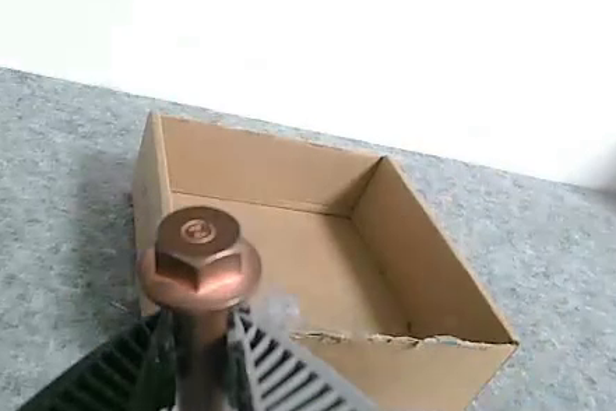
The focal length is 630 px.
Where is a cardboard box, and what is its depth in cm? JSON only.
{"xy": [397, 313], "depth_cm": 34.0}
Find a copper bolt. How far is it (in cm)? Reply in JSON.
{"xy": [199, 271], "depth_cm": 11.1}
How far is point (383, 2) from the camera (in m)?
0.444
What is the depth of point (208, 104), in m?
0.481
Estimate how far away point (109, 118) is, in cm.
42.6
